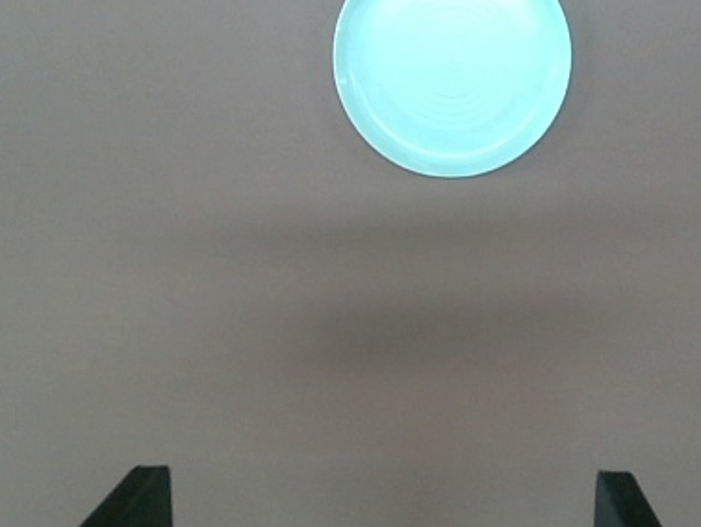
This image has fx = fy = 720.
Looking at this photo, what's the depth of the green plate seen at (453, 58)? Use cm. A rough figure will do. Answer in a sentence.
Measured from the camera, the green plate seen at (453, 58) is 56 centimetres away.
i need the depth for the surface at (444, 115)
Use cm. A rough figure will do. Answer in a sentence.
The image puts the surface at (444, 115) at a depth of 57 centimetres.
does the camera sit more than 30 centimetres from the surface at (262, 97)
Yes
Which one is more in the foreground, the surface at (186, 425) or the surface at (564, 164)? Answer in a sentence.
Depth-wise, of the surface at (186, 425) and the surface at (564, 164), the nearer is the surface at (564, 164).
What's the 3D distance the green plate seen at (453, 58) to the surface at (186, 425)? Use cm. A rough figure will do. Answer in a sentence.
As the crow flies, the green plate seen at (453, 58) to the surface at (186, 425) is 40 centimetres.
